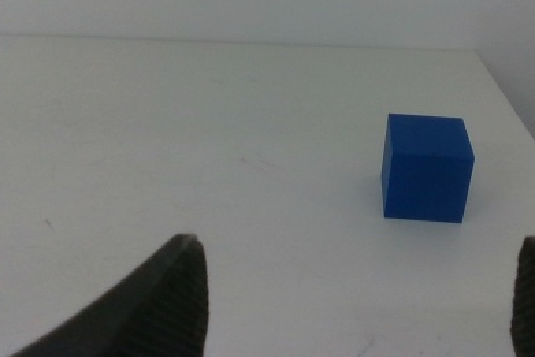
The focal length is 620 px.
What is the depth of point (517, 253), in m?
0.369
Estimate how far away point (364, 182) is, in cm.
42.7
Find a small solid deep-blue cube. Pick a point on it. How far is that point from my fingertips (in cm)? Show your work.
Where the fingertips would meet: pixel (361, 280), depth ≈ 11.9 cm
Small solid deep-blue cube: pixel (428, 149), depth ≈ 37.1 cm
Ahead = object depth - fingertip depth = 37.1 - 11.9 = 25.2 cm
Right of the fingertips ≈ 5.6 cm
Down from the fingertips ≈ -1.1 cm
Straight-line distance = sqrt(ahead^2 + right^2 + down^2) = sqrt(25.2^2 + 5.6^2 + (-1.1)^2) = 25.8 cm
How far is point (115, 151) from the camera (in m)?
0.445
